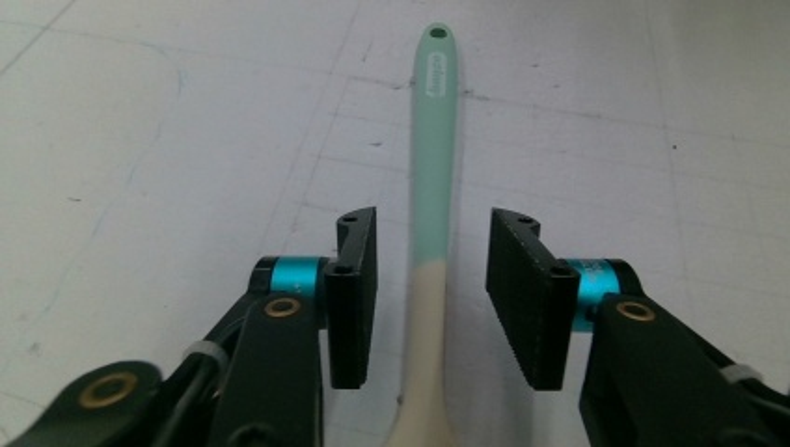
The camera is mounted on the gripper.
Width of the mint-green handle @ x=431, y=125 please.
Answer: 1.4 cm
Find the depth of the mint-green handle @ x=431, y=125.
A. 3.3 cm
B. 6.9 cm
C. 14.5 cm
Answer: C
